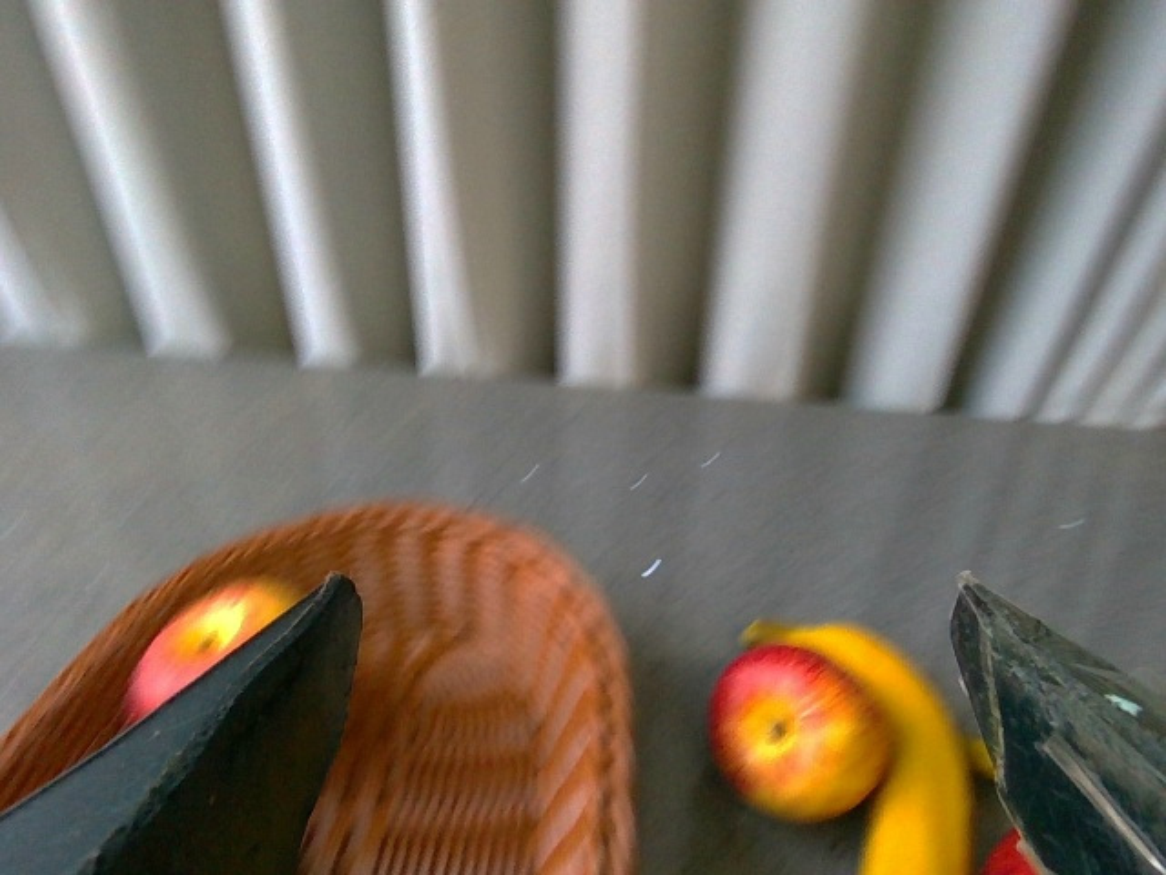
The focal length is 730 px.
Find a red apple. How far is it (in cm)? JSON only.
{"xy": [798, 737], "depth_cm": 29.0}
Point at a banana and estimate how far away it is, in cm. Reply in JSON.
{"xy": [920, 812], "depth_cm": 27.9}
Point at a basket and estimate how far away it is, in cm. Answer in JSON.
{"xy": [483, 761], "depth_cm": 30.9}
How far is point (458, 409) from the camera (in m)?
0.569
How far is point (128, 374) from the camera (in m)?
0.611
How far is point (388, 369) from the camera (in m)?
0.621
